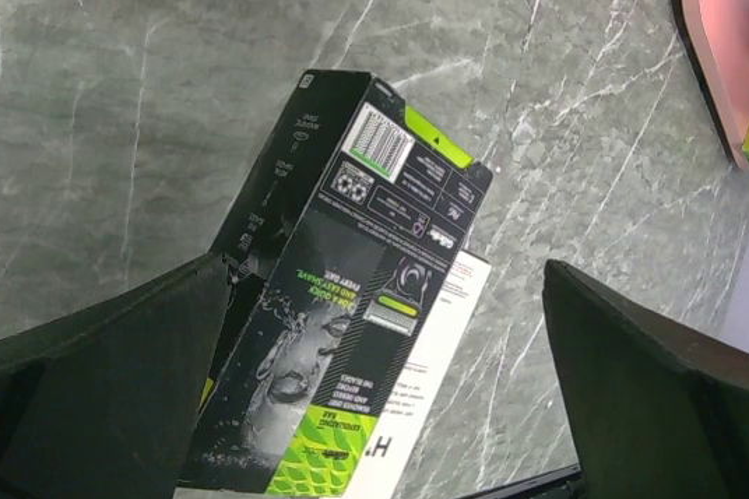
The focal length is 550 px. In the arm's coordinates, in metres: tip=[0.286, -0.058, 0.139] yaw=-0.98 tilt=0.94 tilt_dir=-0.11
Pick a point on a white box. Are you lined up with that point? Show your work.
White box: at (366, 498)
Going straight down, the gripper lands at: (203, 195)
Offset right in the picture ≈ 0.070 m
Offset up in the picture ≈ -0.181 m
Picture right, in the arm's axes = (cos(yaw), sin(yaw)) = (cos(-0.98), sin(-0.98)) = (0.557, -0.830)
Picture up, in the arm's axes = (-sin(yaw), cos(yaw)) = (0.830, 0.557)
Move = offset right × picture right + offset up × picture up = 0.070 × (0.557, -0.830) + (-0.181) × (0.830, 0.557) = (-0.111, -0.159) m
New position = tip + move = (0.286, -0.058) + (-0.111, -0.159) = (0.175, -0.217) m
Length of the move = √((-0.111)² + (-0.159)²) = 0.194 m
Lined up (within 0.02 m)? 0.194 ≥ 0.02, so no
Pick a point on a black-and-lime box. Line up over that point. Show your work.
Black-and-lime box: at (341, 239)
Going straight down, the gripper lands at: (203, 195)
Offset right in the picture ≈ 0.037 m
Offset up in the picture ≈ -0.015 m
Picture right, in the arm's axes = (cos(yaw), sin(yaw)) = (cos(-0.98), sin(-0.98)) = (0.557, -0.830)
Picture up, in the arm's axes = (-sin(yaw), cos(yaw)) = (0.830, 0.557)
Move = offset right × picture right + offset up × picture up = 0.037 × (0.557, -0.830) + (-0.015) × (0.830, 0.557) = (0.008, -0.039) m
New position = tip + move = (0.286, -0.058) + (0.008, -0.039) = (0.294, -0.097) m
Length of the move = √(0.008² + (-0.039)²) = 0.040 m
Lined up before the move (within 0.02 m)? 0.040 ≥ 0.02, so no
